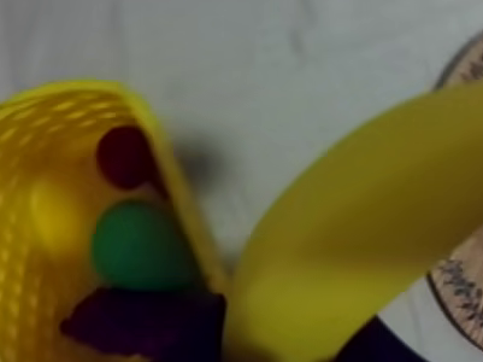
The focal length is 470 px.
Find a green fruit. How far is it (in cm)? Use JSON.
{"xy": [141, 254], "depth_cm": 32.4}
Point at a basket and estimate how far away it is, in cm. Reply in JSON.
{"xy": [23, 193], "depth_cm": 34.5}
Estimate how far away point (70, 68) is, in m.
0.392
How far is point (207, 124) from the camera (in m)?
0.376
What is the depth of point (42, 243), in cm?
35.0
